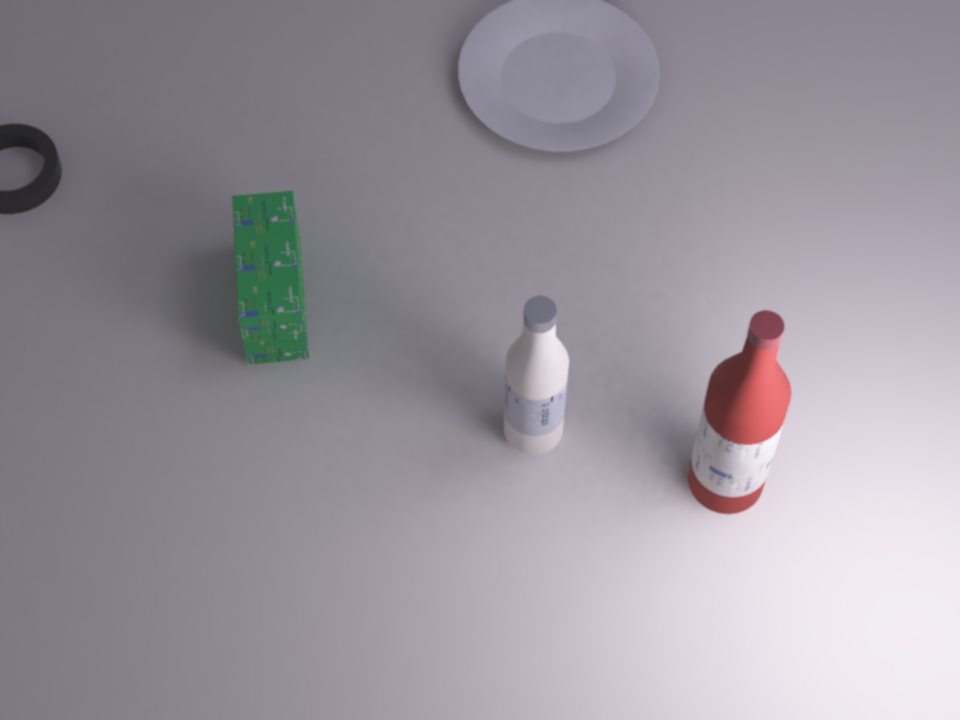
The picture puts the box at (269, 277) at a depth of 6.0 feet.
From the lens, the plate at (559, 73) is about 6.8 feet away.
The distance from the camera to pixel (509, 226) is 6.5 feet.
From the viewpoint, pixel (140, 310) is farther than the bottle at (741, 421) by approximately 0.9 feet.
The depth of pixel (643, 223) is 6.5 feet.
In the real scene, pixel (285, 210) and the bottle at (741, 421) are separated by 1.8 feet, point to point.
The estimated depth of pixel (285, 210) from the camera is 6.2 feet.
Between the box at (269, 277) and the plate at (559, 73), the distance is 1.5 feet.
